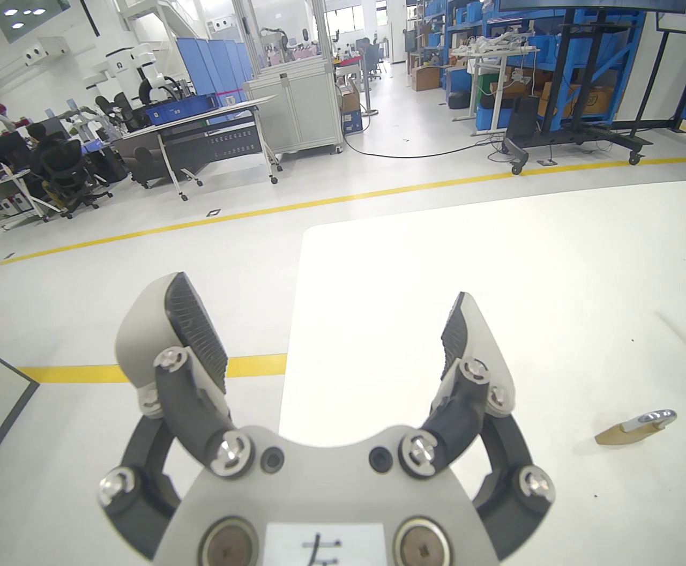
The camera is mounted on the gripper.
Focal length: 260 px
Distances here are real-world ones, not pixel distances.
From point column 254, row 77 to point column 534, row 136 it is 115 inches.
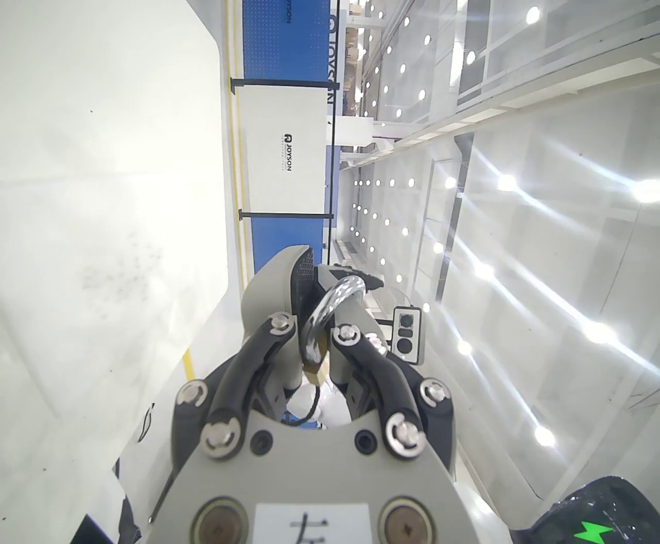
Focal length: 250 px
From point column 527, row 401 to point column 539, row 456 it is 52 inches.
